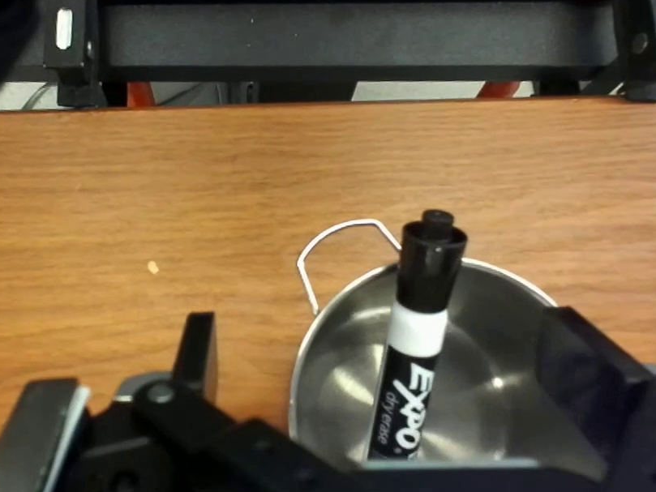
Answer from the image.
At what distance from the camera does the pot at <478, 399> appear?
Roughly 9.1 inches from the viewpoint.

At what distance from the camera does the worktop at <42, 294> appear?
Roughly 9.1 inches from the viewpoint.

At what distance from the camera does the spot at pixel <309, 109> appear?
Roughly 10.5 inches from the viewpoint.

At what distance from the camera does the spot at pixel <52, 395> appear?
Roughly 4.0 inches from the viewpoint.

